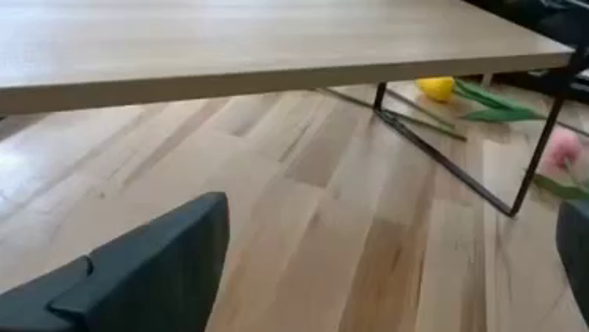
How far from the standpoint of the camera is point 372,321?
0.306 meters

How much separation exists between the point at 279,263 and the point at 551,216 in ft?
0.799

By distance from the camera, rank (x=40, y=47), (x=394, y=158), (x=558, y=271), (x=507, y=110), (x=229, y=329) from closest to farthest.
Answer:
(x=40, y=47) → (x=229, y=329) → (x=558, y=271) → (x=394, y=158) → (x=507, y=110)

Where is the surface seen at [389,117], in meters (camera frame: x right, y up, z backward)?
(0.104, 0.053, -0.544)

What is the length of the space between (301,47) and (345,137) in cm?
24.4

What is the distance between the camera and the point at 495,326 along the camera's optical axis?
30.9 cm

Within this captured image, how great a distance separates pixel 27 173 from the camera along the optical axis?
1.308 ft

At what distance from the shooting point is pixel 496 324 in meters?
0.311

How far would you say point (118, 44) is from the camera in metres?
0.233

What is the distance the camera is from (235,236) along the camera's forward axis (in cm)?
36.1

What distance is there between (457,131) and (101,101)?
41.3 centimetres

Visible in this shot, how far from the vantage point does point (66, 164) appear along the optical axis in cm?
41.2

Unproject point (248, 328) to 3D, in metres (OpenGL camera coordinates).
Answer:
(-0.025, -0.090, -0.296)

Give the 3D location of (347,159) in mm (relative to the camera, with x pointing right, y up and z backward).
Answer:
(49, 6, -465)

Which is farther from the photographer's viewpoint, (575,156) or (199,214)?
(575,156)

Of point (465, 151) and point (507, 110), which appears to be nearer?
point (465, 151)

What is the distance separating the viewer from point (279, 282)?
1.076ft

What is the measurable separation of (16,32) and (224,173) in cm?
21.5

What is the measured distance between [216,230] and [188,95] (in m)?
0.139

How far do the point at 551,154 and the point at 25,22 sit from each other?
47.9 cm

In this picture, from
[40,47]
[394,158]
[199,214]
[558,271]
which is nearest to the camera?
[199,214]

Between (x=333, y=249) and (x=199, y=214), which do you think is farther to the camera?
(x=333, y=249)

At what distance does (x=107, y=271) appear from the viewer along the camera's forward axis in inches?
2.93
